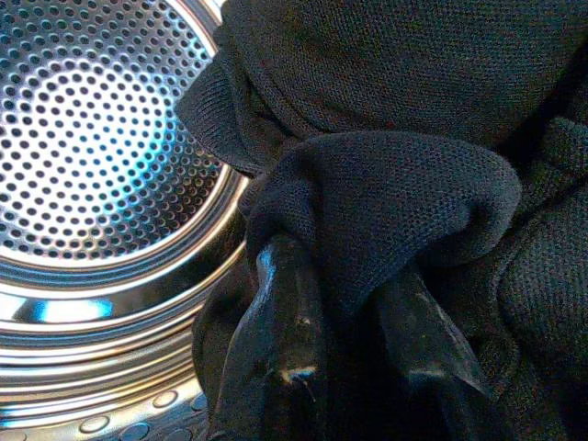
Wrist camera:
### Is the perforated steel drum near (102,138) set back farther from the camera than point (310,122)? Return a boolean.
True

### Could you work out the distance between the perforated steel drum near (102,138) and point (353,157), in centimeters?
41.6

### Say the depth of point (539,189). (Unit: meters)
0.075

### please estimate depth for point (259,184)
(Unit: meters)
0.096

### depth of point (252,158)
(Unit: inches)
4.6

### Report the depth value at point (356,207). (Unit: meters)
0.069

